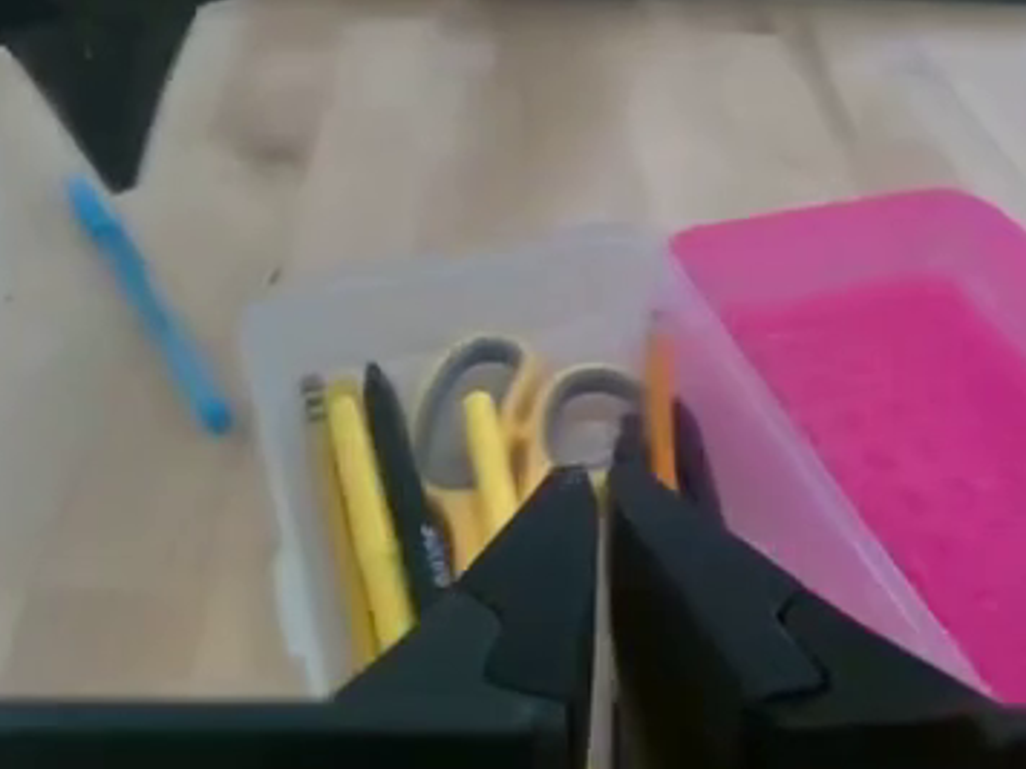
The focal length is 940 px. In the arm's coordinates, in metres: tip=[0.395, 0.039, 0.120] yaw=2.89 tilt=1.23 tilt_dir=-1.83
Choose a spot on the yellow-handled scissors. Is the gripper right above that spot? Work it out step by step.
Yellow-handled scissors: at (525, 407)
Going straight down, the gripper lands: below the image
Gap right in the image ≈ -0.004 m
Gap up in the image ≈ 0.136 m
Image right, in the arm's axes = (cos(yaw), sin(yaw)) = (cos(2.89), sin(2.89)) = (-0.969, 0.249)
Image up, in the arm's axes = (-sin(yaw), cos(yaw)) = (-0.249, -0.969)
Move = gap right × image right + gap up × image up = -0.004 × (-0.969, 0.249) + 0.136 × (-0.249, -0.969) = (-0.030, -0.133) m
Goal = tip + move = (0.395, 0.039) + (-0.030, -0.133) = (0.365, -0.094) m
Distance to move = √((-0.030)² + (-0.133)²) = 0.136 m
Lined up (within 0.02 m)? 0.136 ≥ 0.02, so no
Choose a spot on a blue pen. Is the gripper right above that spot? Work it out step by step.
Blue pen: at (151, 315)
Going straight down, the gripper lands: below the image
Gap right in the image ≈ -0.130 m
Gap up in the image ≈ 0.180 m
Image right, in the arm's axes = (cos(yaw), sin(yaw)) = (cos(2.89), sin(2.89)) = (-0.969, 0.249)
Image up, in the arm's axes = (-sin(yaw), cos(yaw)) = (-0.249, -0.969)
Move = gap right × image right + gap up × image up = -0.130 × (-0.969, 0.249) + 0.180 × (-0.249, -0.969) = (0.081, -0.207) m
Goal = tip + move = (0.395, 0.039) + (0.081, -0.207) = (0.476, -0.168) m
Distance to move = √(0.081² + (-0.207)²) = 0.222 m
Lined up (within 0.02 m)? 0.222 ≥ 0.02, so no
